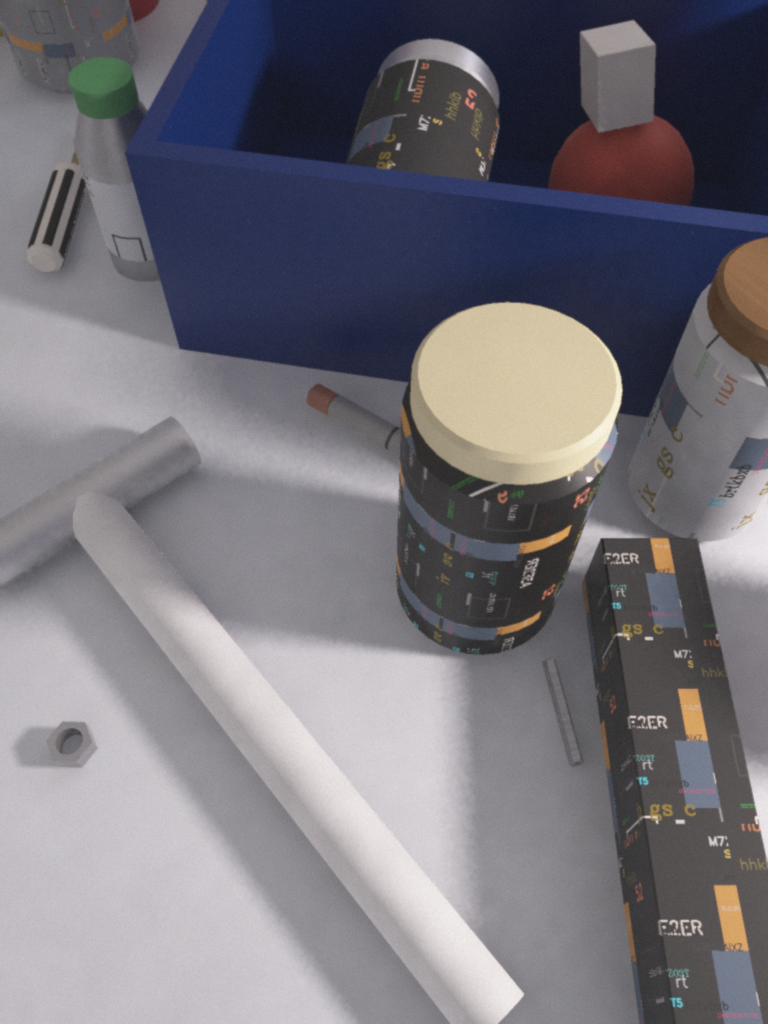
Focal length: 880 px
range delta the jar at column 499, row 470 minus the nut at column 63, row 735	-9.1cm
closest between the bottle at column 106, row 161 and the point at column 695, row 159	the bottle at column 106, row 161
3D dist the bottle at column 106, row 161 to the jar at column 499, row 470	29.0cm
